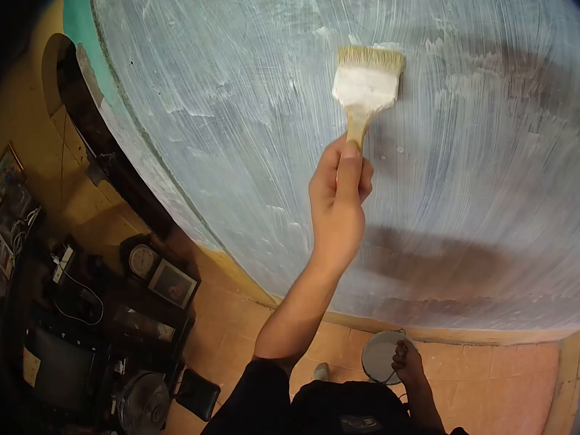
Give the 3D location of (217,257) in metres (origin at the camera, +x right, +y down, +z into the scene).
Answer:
(-0.348, 0.190, 1.019)

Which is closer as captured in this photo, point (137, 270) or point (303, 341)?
point (303, 341)

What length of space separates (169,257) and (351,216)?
1944 millimetres

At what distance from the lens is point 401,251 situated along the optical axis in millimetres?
495

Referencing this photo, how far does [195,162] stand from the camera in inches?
19.92

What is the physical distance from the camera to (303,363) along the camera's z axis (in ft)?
4.192

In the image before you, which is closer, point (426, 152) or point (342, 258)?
point (342, 258)

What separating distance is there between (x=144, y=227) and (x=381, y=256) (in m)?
1.682

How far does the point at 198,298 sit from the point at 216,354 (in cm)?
56.3

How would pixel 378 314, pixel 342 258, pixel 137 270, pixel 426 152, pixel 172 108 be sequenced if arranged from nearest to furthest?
pixel 342 258
pixel 426 152
pixel 172 108
pixel 378 314
pixel 137 270

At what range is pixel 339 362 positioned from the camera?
127.6 cm

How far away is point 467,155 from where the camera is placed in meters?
0.240

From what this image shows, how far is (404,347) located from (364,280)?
28.5 cm

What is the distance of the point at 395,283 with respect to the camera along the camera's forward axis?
0.655 metres

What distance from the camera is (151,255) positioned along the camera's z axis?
1558 millimetres

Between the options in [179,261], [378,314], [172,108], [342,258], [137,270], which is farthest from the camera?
[179,261]

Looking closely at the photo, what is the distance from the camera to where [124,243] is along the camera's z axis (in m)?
1.367

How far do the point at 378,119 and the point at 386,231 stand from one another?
26.8 centimetres

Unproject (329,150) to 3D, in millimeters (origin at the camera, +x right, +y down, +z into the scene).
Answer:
(41, -71, 227)

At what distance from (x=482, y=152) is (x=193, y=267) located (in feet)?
7.035

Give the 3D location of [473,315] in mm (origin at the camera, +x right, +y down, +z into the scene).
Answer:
(816, 443, 676)

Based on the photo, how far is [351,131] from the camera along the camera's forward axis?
212mm

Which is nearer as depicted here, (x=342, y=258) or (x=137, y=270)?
(x=342, y=258)
